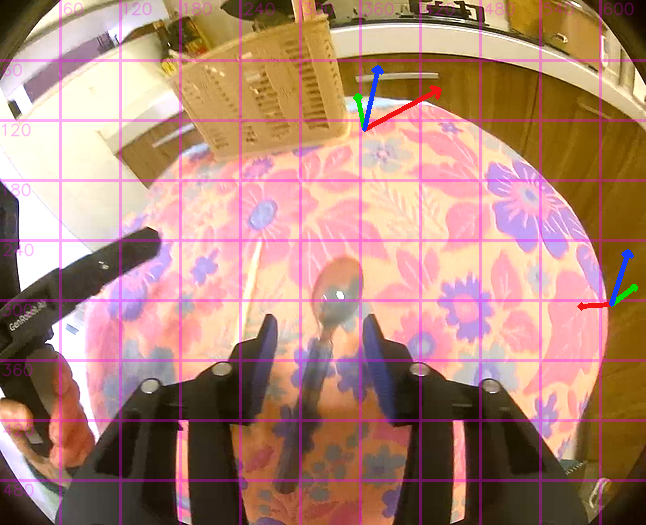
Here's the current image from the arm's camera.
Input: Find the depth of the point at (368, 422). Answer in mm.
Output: 120 mm
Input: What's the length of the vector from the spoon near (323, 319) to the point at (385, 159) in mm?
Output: 164 mm
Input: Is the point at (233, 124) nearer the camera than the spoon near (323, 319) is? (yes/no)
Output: no
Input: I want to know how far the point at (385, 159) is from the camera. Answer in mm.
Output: 222 mm
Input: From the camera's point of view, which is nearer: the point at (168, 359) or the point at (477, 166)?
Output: the point at (168, 359)
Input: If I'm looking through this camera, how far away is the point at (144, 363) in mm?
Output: 170 mm
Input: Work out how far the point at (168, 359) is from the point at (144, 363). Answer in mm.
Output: 36 mm
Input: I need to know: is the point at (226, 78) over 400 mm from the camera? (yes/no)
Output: no
